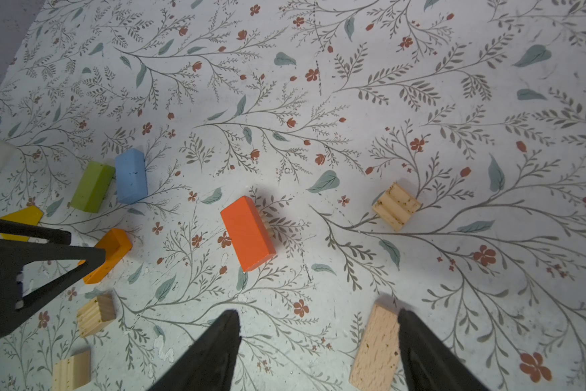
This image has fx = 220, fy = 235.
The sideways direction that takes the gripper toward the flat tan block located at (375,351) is right.
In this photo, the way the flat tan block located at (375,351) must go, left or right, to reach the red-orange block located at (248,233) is left.
